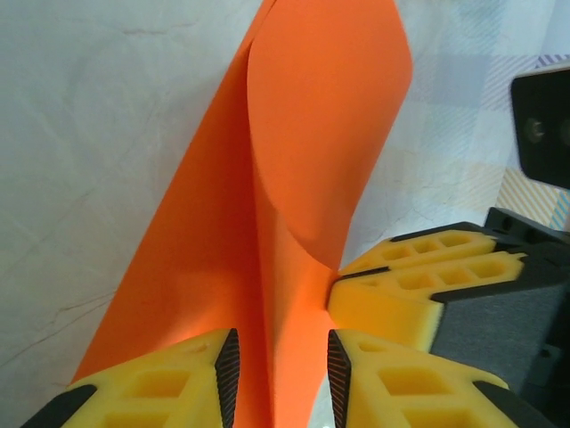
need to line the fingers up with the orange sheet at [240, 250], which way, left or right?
left
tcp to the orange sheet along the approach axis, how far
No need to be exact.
25 millimetres
